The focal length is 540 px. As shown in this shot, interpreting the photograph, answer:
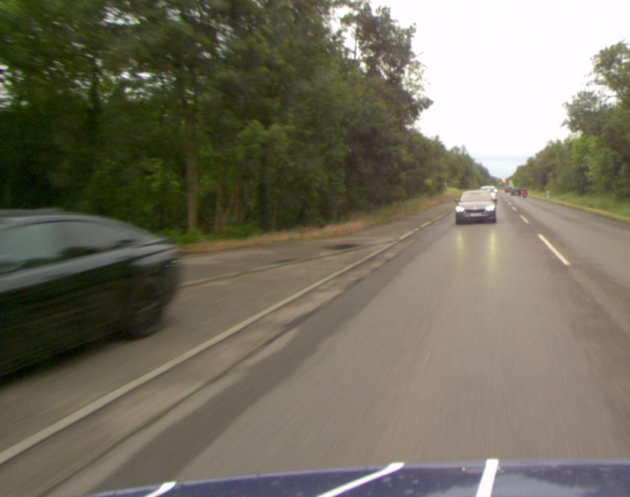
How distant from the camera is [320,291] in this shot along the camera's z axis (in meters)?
9.76

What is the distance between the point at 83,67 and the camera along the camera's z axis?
767 inches

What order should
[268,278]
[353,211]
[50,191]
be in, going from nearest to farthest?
[268,278], [50,191], [353,211]

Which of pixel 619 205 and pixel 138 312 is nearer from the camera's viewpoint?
pixel 138 312

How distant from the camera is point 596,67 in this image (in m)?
29.8

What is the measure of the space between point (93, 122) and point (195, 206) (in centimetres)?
519

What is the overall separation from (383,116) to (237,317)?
685 inches

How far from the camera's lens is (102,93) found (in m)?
21.5

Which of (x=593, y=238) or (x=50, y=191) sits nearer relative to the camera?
(x=593, y=238)

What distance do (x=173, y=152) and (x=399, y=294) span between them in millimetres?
17659

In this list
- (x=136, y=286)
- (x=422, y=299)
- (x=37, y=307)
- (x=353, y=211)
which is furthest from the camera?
(x=353, y=211)

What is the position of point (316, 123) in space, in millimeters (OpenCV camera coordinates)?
(255, -4677, 20896)

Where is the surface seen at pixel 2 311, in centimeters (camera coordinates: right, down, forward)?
(-219, 44, 519)

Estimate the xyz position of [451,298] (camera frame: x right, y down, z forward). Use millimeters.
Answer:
(2084, 783, 8061)

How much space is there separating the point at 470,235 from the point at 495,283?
9009 mm

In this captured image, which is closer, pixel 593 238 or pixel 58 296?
pixel 58 296

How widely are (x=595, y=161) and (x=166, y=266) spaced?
138ft

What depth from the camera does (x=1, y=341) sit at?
17.0 ft

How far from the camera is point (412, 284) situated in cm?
965

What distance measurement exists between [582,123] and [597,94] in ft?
7.40

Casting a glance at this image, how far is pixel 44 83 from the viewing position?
2176 cm

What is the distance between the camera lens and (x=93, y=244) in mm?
6565

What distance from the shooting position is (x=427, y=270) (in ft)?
36.6
